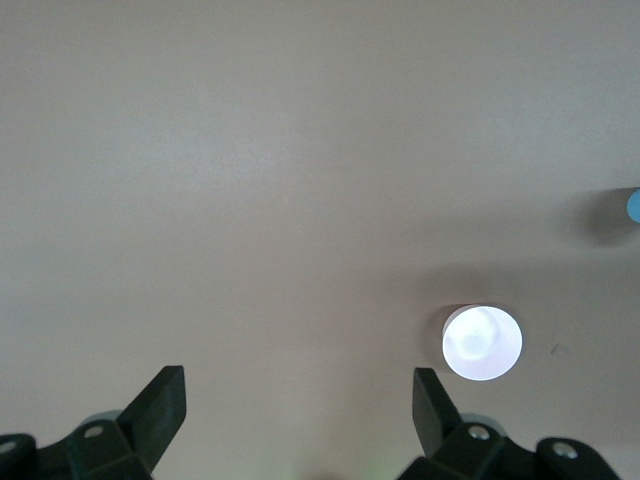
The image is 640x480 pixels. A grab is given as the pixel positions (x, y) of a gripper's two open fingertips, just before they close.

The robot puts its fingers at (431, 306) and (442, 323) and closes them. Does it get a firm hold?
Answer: No

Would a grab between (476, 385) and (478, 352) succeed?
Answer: Yes

